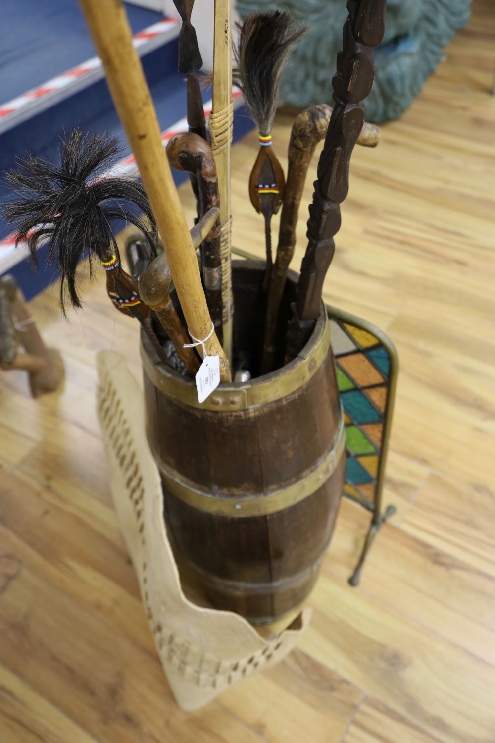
Compute the depth of the knobbed walking stick at (290, 208) in camera coordinates. Report lengths in metres. Format: JSON
=> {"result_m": 1.37}
Check if the point at (434, 509) is closer to camera than the coopered oak barrel. Format: JSON
=> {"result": false}
How far does the black horsehair whisk at (263, 97) lie from the point of view of this shot? Report lengths in metres. Format: JSON
=> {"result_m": 1.30}
Of the dark carved stick with knob at (207, 197) and the point at (237, 537), which is a longer way from the camera? Format: JSON
=> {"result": "point at (237, 537)"}
please estimate depth for the point at (390, 606)
Report lengths in metres. Format: JSON
=> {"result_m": 1.84}
